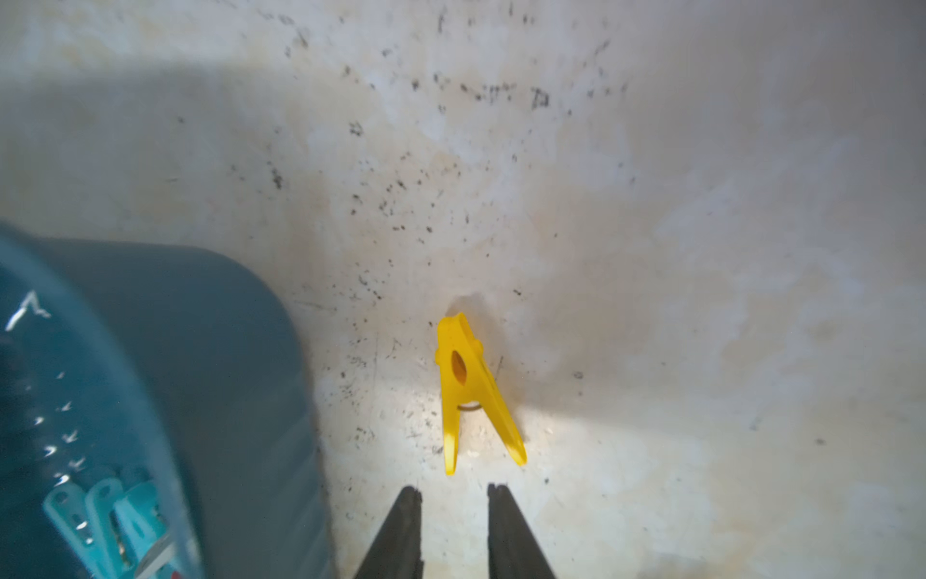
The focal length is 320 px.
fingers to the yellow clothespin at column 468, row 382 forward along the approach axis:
0.9 inches
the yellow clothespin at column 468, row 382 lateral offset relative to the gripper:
0.1 inches to the right
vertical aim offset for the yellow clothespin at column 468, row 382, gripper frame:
0.7 inches up
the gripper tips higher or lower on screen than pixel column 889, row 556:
higher
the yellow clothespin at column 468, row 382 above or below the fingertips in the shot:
above
